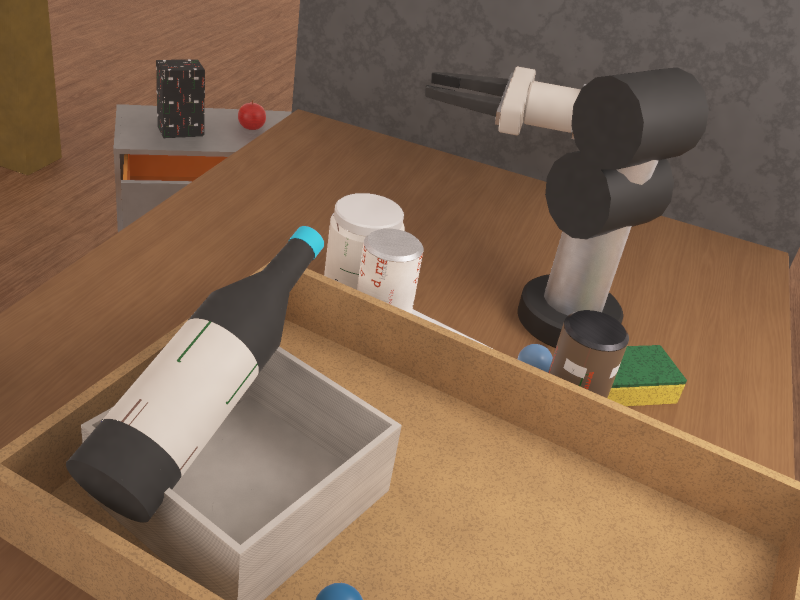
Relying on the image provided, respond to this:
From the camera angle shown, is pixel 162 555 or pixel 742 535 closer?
pixel 162 555

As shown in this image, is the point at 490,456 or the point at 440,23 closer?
the point at 490,456

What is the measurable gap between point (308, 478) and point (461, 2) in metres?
0.829

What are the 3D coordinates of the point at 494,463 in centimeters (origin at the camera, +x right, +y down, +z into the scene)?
(9.4, 16.2, 83.7)

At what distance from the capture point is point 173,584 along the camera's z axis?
59.1 cm

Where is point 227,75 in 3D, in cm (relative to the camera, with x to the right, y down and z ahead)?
(-82.5, -107.4, 404.7)

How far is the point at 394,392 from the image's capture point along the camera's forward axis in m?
0.903

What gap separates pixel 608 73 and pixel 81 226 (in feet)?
6.686

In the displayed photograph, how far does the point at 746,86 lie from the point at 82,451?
1.028 m

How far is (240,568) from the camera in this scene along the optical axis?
61.7 centimetres

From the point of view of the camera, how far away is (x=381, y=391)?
0.901 m

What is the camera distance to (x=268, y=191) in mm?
1233

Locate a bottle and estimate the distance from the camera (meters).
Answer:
(190, 387), 0.663 meters

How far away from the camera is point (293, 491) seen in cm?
76.7

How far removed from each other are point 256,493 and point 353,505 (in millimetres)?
91

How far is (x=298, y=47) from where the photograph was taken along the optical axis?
1.436 metres

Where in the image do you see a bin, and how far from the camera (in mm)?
[266,477], 776 mm

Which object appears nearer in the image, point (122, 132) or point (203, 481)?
point (203, 481)

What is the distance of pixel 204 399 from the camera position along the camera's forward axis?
26.25 inches
